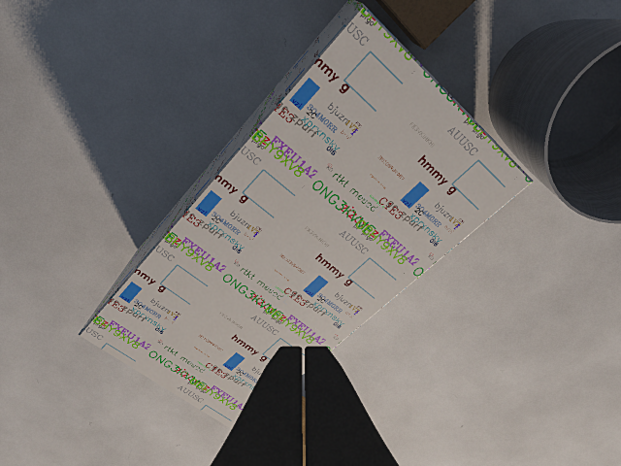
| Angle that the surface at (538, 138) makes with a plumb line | 0 deg |
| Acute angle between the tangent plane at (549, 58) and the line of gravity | 1 deg |
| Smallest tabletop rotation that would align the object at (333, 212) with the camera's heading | 40 deg |
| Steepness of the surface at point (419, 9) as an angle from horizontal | 0 deg |
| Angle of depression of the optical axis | 63 deg |
